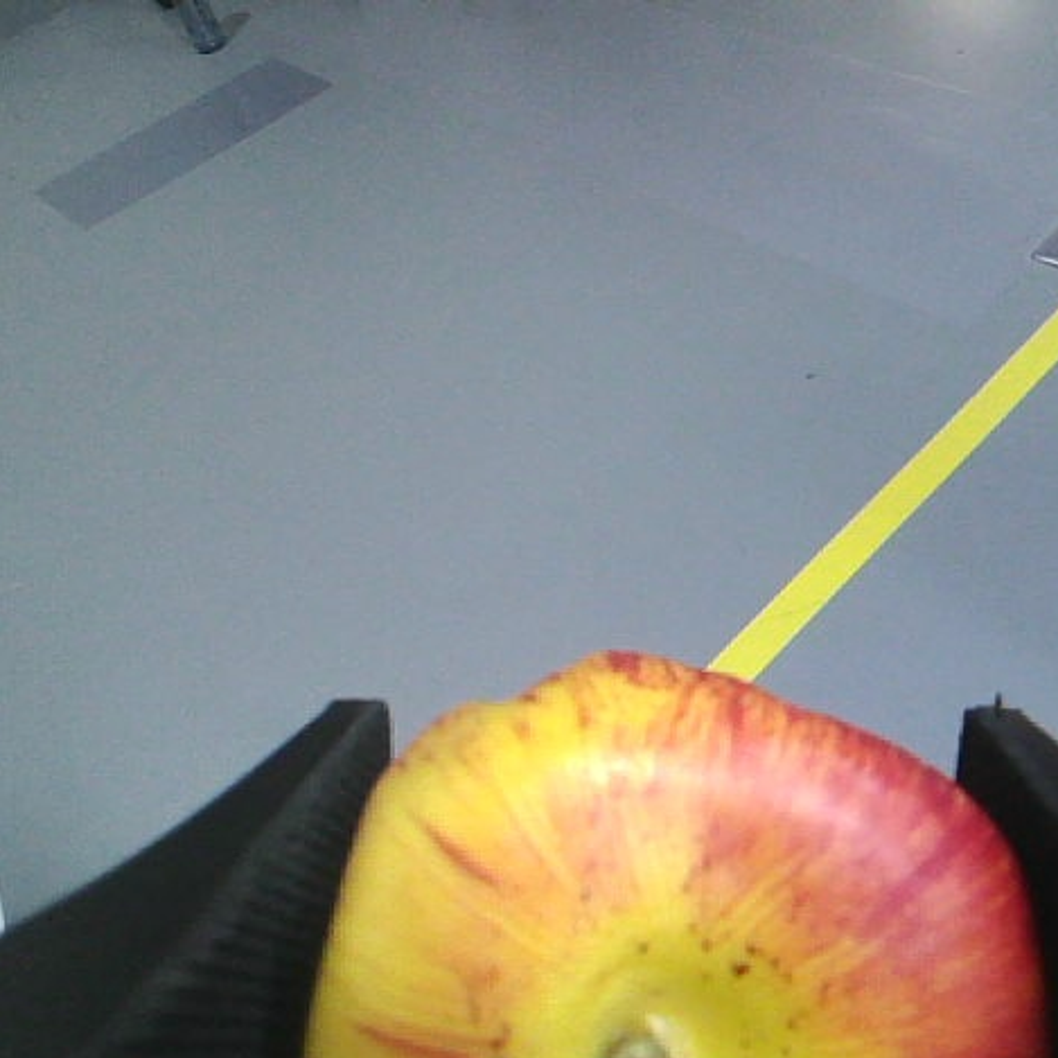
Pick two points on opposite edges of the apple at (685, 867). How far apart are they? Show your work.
Physical size ≈ 5.1 cm
Endpoints: (348, 867), (1016, 867)
Apparent size = 1016 - 348 = 668 px
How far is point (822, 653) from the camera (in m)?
1.289
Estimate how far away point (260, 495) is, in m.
1.590
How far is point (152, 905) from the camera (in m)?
0.077
